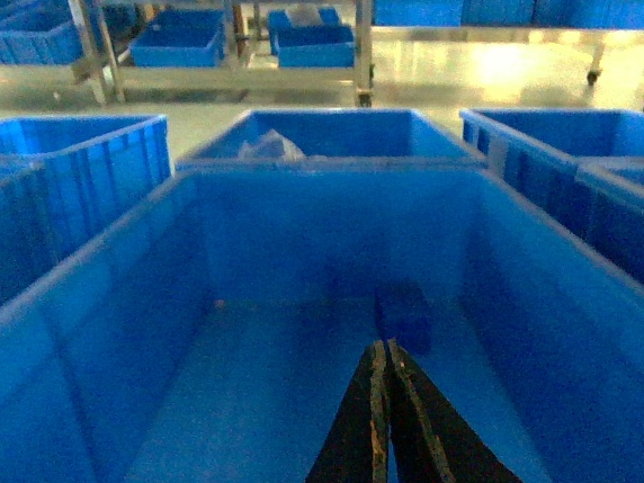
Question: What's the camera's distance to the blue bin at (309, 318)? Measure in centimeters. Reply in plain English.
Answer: In this image, the depth of the blue bin at (309, 318) is roughly 49.7 centimetres.

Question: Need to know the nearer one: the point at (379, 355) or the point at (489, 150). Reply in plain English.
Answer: Of the point at (379, 355) and the point at (489, 150), the shallower in depth is the point at (379, 355).

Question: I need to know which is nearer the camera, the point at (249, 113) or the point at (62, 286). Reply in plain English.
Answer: Out of the point at (249, 113) and the point at (62, 286), closest to the camera is the point at (62, 286).

